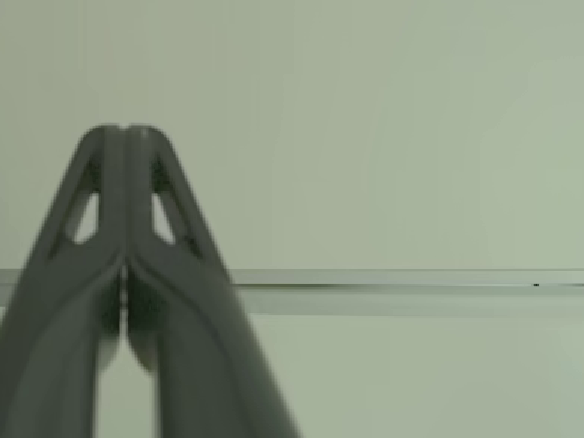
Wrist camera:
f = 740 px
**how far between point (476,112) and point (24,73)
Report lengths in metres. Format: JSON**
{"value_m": 0.453}

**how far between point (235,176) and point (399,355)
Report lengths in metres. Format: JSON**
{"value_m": 0.369}

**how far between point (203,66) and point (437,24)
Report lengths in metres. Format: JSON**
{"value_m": 0.219}

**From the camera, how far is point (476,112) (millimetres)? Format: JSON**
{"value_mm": 794}

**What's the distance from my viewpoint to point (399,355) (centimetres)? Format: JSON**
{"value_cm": 104.7}

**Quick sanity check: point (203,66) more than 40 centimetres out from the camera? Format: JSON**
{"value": true}

